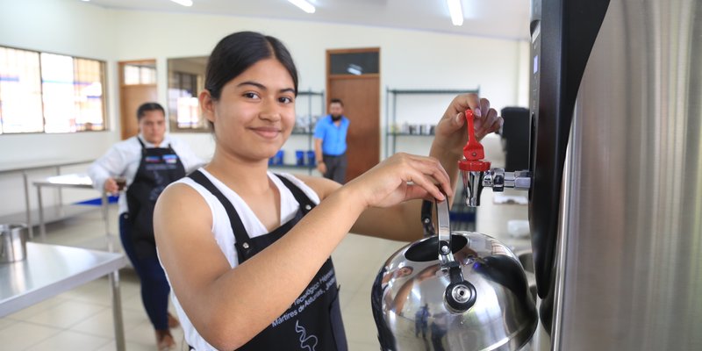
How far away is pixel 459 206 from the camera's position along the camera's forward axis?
5.48 meters

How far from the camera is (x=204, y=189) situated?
36.3 inches

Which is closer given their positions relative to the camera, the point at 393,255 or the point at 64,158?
the point at 393,255

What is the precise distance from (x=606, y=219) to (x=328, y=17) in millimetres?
7275

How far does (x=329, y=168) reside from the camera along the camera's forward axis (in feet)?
20.6

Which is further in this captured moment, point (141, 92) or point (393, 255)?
point (141, 92)

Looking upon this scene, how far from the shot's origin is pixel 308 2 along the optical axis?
6.29 metres

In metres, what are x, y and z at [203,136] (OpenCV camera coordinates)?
(-2.77, -0.73, 8.52)

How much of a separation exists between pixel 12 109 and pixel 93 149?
7.81ft

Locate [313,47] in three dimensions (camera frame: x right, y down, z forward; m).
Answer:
(-0.63, -2.15, 7.68)

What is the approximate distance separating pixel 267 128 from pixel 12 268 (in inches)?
60.6

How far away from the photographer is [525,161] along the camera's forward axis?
320 cm

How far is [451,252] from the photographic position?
608 mm

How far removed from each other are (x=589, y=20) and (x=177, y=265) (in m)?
0.69

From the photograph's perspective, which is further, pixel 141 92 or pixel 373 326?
pixel 141 92

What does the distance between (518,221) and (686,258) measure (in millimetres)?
1744

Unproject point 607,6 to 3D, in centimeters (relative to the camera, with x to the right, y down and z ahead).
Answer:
(27, -18, 48)

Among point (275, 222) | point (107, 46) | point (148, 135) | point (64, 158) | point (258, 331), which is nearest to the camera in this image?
point (258, 331)

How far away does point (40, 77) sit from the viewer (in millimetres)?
6094

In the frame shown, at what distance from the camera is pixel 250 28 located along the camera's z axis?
314 inches

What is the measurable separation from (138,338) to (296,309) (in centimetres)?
255

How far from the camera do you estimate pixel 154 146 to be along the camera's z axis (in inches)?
120

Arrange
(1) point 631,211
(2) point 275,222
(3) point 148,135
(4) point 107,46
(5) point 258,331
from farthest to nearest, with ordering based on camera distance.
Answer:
(4) point 107,46 > (3) point 148,135 > (2) point 275,222 > (5) point 258,331 > (1) point 631,211
